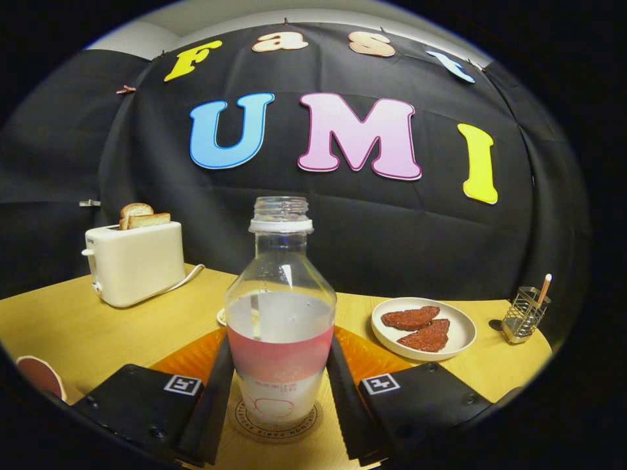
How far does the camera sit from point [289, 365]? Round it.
Roughly 0.09 meters.

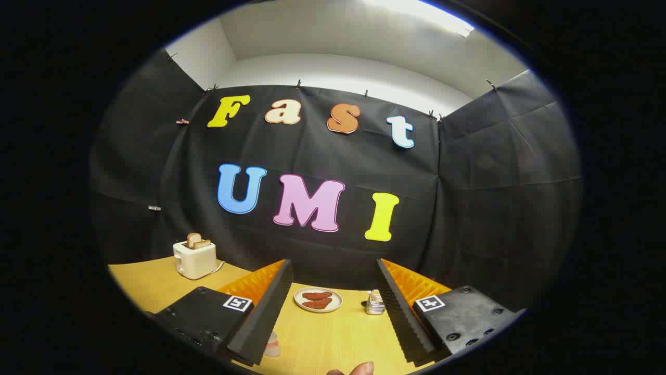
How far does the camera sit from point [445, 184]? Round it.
Roughly 0.93 meters.

